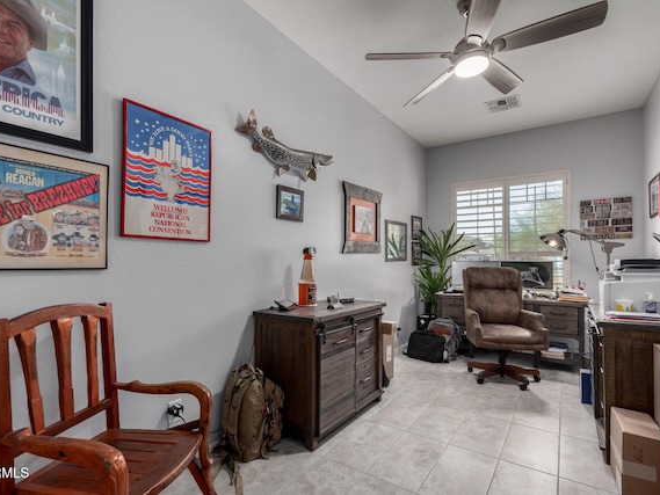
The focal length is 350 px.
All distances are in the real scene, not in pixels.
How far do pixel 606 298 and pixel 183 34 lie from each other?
3.24 m

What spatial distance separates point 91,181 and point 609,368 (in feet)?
9.76

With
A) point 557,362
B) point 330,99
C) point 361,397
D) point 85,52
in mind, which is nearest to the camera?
point 85,52

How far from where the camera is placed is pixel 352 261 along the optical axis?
362 centimetres

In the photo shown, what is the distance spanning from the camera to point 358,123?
12.5ft

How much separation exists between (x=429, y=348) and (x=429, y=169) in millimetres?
2890

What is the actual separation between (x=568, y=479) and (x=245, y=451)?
1.79 meters

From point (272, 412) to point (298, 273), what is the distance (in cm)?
110

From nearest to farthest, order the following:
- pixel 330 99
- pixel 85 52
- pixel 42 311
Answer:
1. pixel 42 311
2. pixel 85 52
3. pixel 330 99

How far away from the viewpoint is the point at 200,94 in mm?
2124

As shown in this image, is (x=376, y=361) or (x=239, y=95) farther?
(x=376, y=361)

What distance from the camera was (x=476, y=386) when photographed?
3.31m

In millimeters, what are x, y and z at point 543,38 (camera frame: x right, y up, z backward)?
(1330, 1305, -2216)

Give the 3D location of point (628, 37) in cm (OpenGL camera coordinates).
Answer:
(235, 166, -283)

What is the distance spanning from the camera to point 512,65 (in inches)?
127

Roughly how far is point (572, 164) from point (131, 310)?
16.9 feet

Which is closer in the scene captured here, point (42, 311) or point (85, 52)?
point (42, 311)

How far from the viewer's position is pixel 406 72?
130 inches

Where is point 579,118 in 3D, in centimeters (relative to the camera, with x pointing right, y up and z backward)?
(314, 162, -449)

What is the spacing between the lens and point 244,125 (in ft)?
7.73

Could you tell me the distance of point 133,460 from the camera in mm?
1226

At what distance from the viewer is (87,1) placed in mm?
1560
